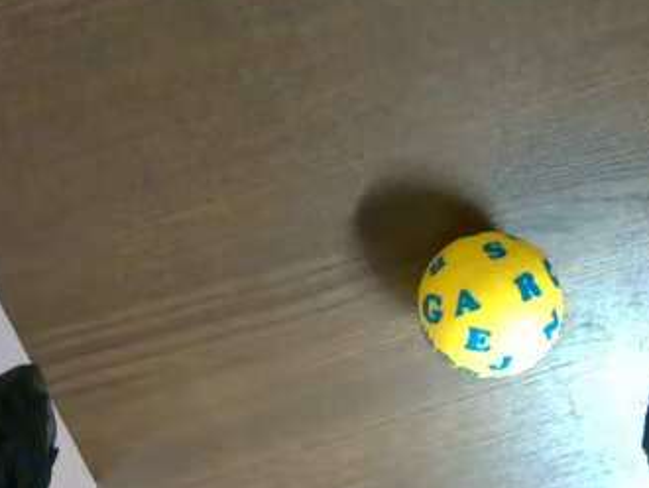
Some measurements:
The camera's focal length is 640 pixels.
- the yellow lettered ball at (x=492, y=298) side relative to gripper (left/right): right
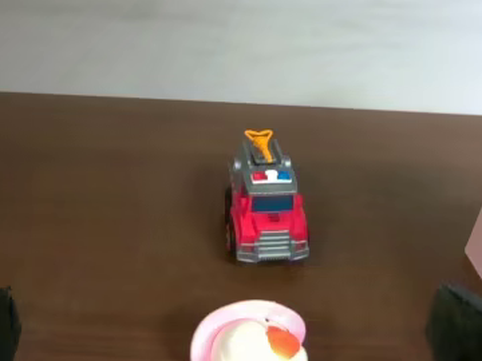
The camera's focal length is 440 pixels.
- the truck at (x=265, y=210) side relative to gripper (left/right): right
